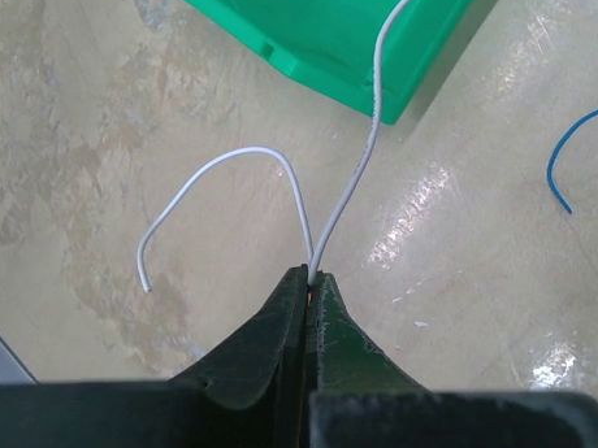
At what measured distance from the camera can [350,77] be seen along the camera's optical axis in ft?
0.85

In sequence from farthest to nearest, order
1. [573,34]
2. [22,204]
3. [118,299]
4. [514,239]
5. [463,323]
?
[22,204] → [118,299] → [463,323] → [514,239] → [573,34]

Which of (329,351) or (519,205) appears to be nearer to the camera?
(329,351)

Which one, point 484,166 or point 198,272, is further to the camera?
point 198,272

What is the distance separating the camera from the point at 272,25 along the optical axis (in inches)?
10.71

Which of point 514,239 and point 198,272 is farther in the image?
point 198,272

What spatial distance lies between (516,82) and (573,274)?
0.10 metres

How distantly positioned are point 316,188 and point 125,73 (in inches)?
7.09

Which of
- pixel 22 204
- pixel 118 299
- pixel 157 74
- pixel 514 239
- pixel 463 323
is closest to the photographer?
pixel 514 239

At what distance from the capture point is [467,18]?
0.26 m

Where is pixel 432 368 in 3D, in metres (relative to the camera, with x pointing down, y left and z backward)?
(0.085, -0.079, -0.299)

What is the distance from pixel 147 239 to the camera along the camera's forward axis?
39.5 centimetres

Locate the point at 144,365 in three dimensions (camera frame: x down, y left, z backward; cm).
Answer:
(11.1, 12.1, -41.6)

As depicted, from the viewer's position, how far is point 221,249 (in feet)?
1.19

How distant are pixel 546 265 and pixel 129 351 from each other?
0.32m

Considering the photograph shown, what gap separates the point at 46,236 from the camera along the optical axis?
0.45 meters

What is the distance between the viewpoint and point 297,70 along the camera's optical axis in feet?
0.75

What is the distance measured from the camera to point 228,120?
34.5 centimetres

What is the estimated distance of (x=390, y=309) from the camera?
0.31 m

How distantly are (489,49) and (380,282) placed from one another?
5.78 inches

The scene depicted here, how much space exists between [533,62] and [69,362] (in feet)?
1.43

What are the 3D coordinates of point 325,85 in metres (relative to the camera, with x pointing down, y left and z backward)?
(-0.066, -0.013, -0.238)

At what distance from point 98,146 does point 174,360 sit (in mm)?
177
